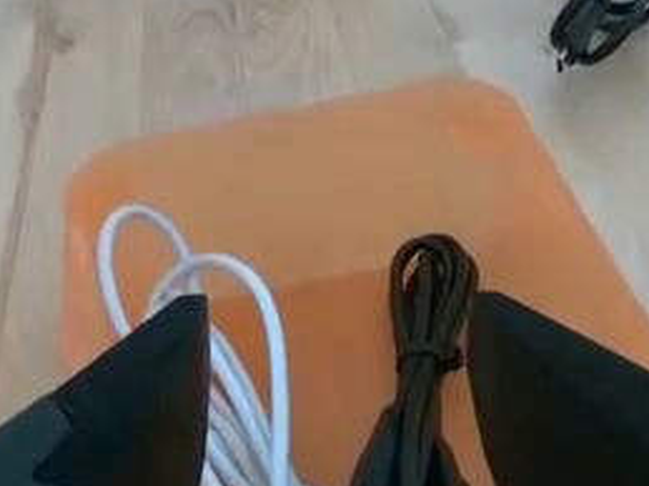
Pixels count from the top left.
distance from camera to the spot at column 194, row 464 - 9.2 cm
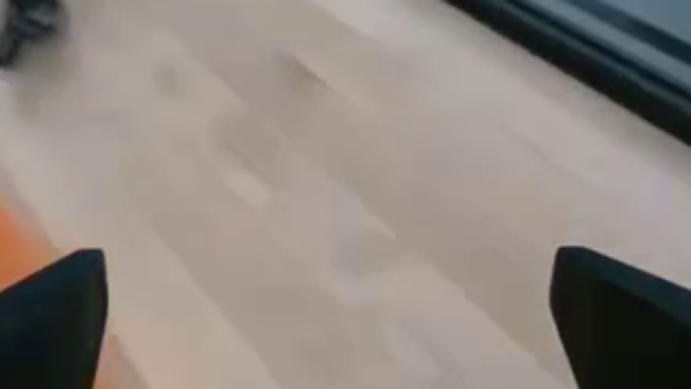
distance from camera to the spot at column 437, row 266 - 33.3 cm
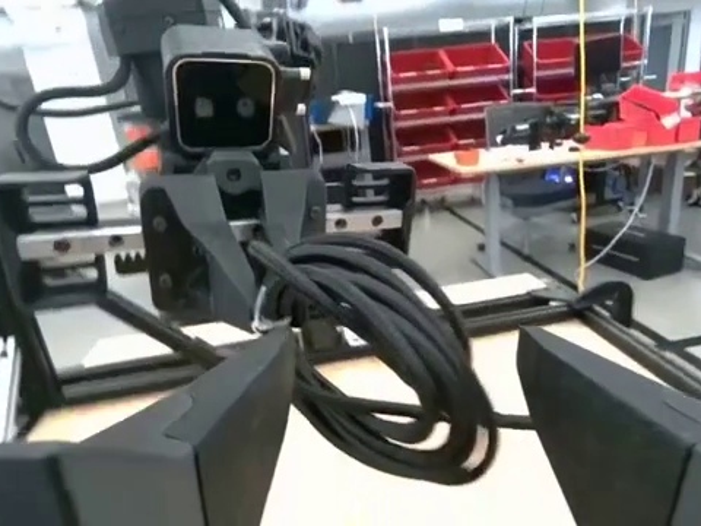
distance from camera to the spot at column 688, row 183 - 350.0 cm
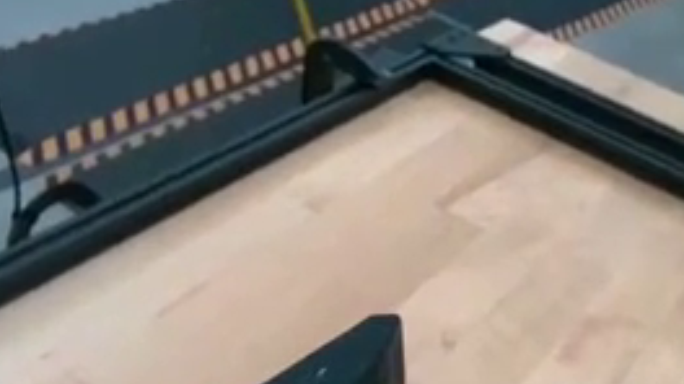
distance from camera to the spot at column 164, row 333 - 48.8 cm
